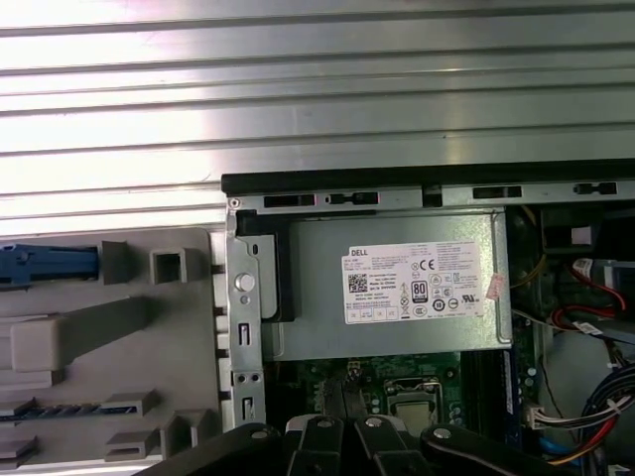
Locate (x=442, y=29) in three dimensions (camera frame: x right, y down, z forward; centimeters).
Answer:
(12.2, -20.9, 38.1)

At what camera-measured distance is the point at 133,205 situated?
1.213 feet

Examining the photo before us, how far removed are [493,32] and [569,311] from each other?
274 mm

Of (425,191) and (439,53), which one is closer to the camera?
(425,191)

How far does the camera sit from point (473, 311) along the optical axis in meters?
0.216

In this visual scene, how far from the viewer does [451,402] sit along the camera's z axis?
0.353m

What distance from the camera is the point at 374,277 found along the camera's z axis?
0.706 feet

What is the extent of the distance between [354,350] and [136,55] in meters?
0.346

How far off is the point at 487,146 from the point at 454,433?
0.334 metres

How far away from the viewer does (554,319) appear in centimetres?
33.4

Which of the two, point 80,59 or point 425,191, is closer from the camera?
point 425,191

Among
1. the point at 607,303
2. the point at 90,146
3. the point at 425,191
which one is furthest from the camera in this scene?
the point at 90,146

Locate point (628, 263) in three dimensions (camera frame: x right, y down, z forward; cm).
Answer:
(21.5, 1.4, 26.8)

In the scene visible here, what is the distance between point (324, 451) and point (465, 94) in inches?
14.74

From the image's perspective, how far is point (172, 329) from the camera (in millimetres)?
362

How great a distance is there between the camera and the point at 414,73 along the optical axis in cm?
38.0

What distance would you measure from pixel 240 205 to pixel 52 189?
0.883 ft

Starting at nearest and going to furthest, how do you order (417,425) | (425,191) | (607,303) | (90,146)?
(425,191)
(607,303)
(417,425)
(90,146)

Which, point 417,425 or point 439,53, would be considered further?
point 439,53

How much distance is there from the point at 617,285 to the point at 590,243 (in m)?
0.113

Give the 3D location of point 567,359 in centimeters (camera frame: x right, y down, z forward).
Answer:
(23.5, 11.0, 36.6)

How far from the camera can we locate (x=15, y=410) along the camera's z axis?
1.100 ft

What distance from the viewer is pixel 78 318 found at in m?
0.251
